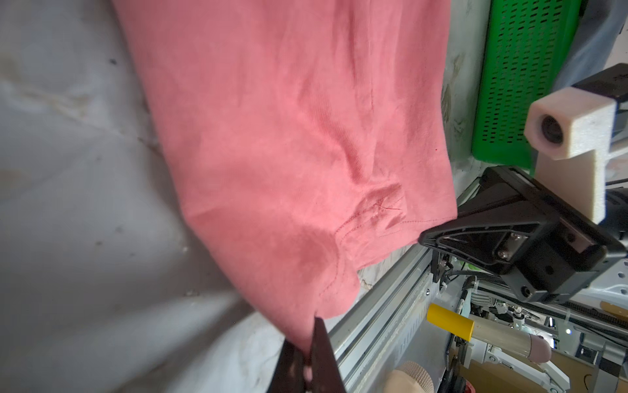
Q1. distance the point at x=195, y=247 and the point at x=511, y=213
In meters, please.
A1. 0.214

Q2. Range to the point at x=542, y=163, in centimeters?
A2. 17.6

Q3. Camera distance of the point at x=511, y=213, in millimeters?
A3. 168

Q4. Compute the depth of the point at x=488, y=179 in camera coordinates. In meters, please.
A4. 0.204

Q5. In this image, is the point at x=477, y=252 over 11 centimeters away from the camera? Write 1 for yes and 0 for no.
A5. 1

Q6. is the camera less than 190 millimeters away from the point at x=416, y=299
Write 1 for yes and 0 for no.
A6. 0

